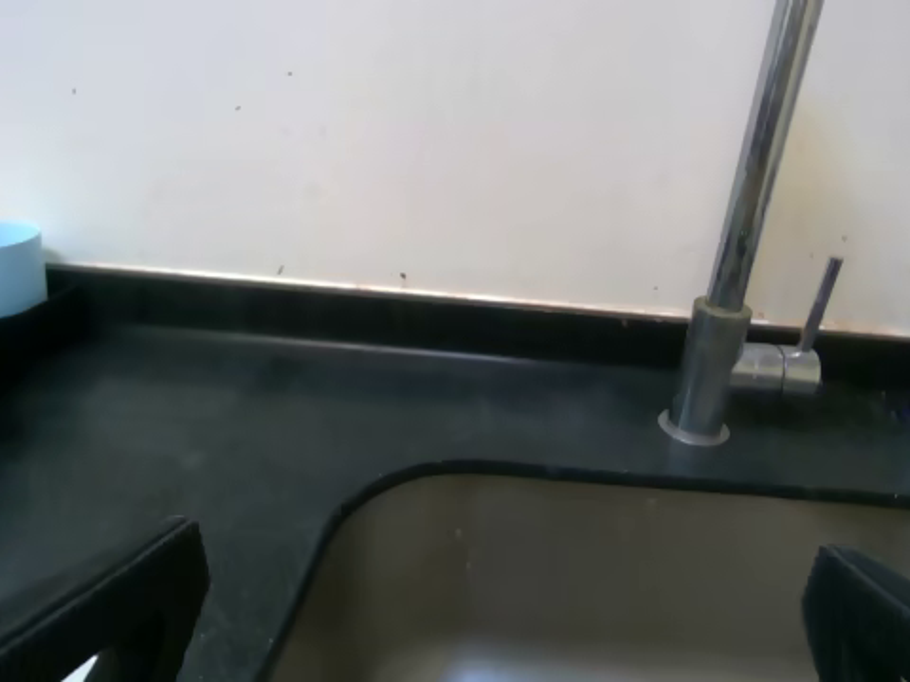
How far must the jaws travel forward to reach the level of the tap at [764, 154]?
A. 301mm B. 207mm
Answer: A
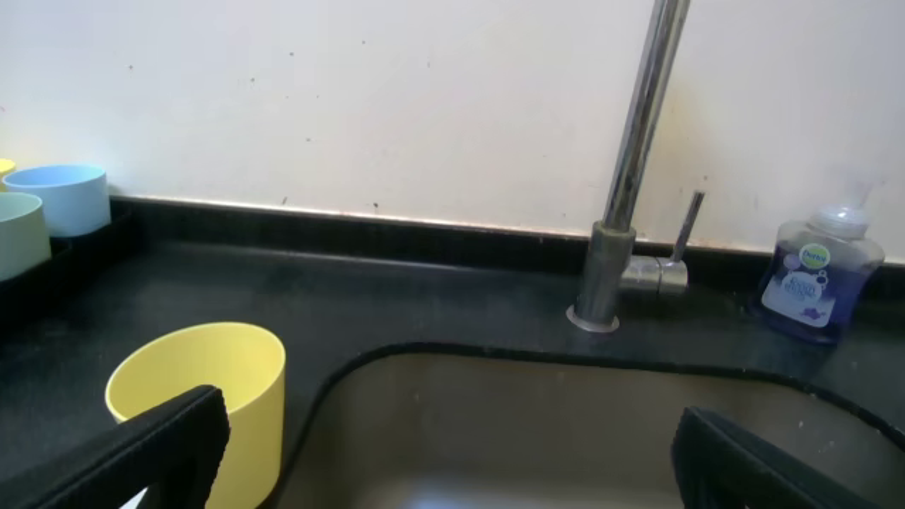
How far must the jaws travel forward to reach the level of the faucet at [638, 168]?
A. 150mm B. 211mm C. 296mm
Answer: C
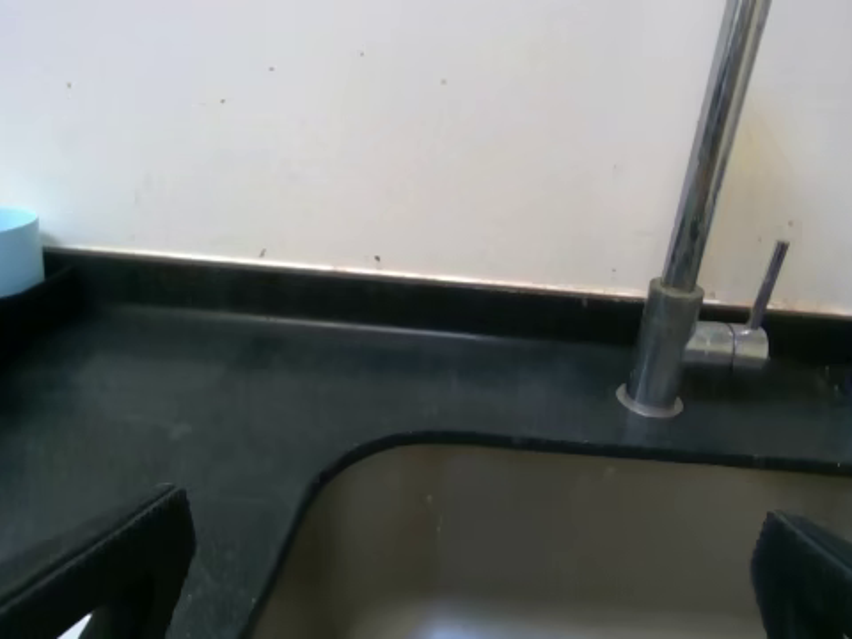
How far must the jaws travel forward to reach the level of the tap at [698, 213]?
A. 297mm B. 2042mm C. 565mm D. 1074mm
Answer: A
